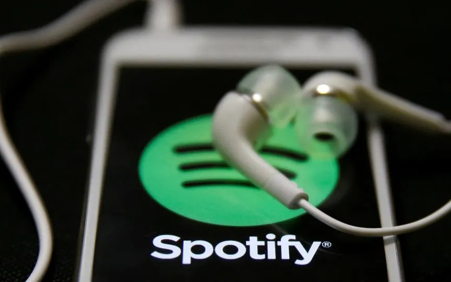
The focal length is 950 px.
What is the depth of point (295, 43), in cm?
22.3
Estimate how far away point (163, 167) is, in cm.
20.0
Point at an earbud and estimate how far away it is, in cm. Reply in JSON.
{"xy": [256, 126], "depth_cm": 19.4}
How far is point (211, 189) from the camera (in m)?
0.195
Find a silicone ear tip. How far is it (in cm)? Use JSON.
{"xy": [273, 92], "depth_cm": 19.6}
